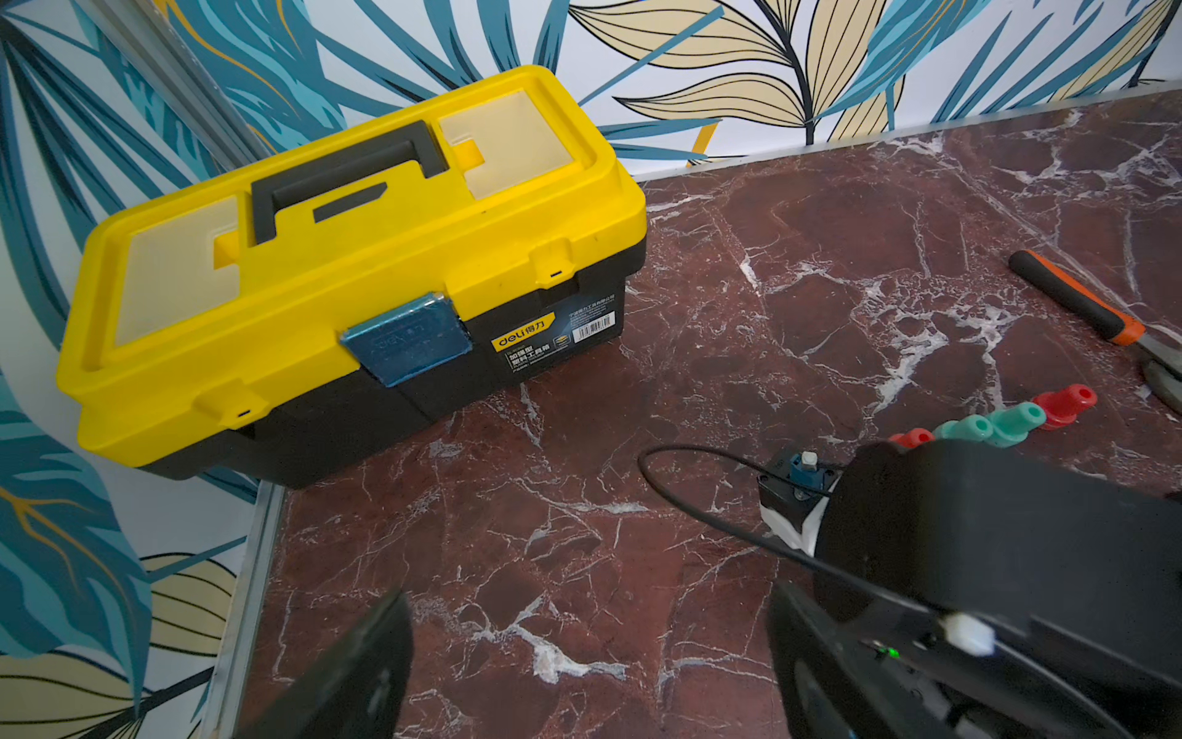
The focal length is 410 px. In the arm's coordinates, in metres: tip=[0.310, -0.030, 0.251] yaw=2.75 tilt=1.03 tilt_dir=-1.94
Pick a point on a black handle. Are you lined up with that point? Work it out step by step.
Black handle: pixel (404, 145)
Where the gripper would land if it went straight down: (606, 630)
Error right in the picture ≈ -0.136 m
Error up in the picture ≈ 0.276 m
Picture right, in the arm's axes = (cos(yaw), sin(yaw)) = (cos(2.75), sin(2.75)) = (-0.924, 0.382)
Picture up, in the arm's axes = (-sin(yaw), cos(yaw)) = (-0.382, -0.924)
Move = error right * picture right + error up * picture up = -0.136 * (-0.924, 0.382) + 0.276 * (-0.382, -0.924) = (0.020, -0.307) m
Goal = tip + move = (0.310, -0.030) + (0.020, -0.307) = (0.330, -0.337) m
Length of the move = sqrt(0.020^2 + (-0.307)^2) = 0.308 m
Lined up (within 0.02 m)? 0.308 >= 0.02, so no
